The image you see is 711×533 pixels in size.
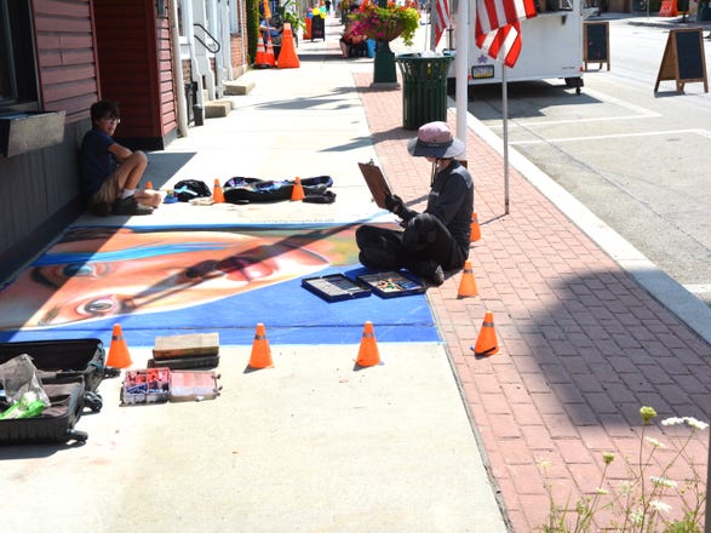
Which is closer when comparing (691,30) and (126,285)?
(126,285)

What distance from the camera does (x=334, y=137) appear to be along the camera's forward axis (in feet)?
48.5

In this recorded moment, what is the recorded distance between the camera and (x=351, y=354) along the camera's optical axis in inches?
223

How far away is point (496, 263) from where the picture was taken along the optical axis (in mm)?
7660

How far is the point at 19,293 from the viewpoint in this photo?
6.88 meters

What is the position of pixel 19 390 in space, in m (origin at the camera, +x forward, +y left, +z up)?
(4.71, 1.78, -0.66)

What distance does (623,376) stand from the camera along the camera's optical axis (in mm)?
5275

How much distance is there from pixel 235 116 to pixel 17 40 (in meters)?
9.81

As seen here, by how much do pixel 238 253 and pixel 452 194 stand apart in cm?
204

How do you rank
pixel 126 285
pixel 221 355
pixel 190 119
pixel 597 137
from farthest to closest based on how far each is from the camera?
pixel 190 119, pixel 597 137, pixel 126 285, pixel 221 355

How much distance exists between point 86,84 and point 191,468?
6936mm

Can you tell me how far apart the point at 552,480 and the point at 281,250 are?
14.6 ft

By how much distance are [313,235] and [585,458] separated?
187 inches

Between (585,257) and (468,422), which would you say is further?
(585,257)

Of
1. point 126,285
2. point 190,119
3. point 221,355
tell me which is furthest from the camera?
point 190,119

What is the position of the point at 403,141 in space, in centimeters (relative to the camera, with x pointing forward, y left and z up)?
(1406, -76, 197)

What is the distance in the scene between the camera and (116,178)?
9.58m

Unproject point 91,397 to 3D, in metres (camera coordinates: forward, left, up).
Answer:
(4.81, 1.43, -0.71)

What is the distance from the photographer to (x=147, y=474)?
164 inches

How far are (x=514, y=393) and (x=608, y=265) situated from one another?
2.87 meters

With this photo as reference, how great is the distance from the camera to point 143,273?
7446 millimetres

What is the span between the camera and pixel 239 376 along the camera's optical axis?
5.33 m

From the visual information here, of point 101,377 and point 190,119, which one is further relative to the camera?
point 190,119
